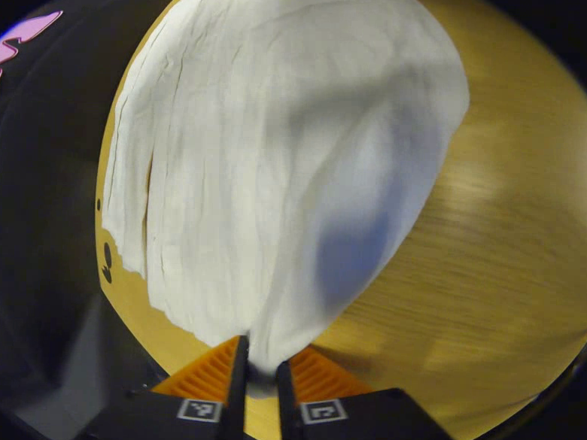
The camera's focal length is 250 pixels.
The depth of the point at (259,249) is 133 millimeters.
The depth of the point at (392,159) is 89 millimeters.
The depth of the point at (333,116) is 107 millimeters.
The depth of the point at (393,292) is 95 millimeters.
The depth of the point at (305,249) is 109 millimeters.
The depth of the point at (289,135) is 122 millimeters.
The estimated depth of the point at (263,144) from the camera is 131 millimeters.
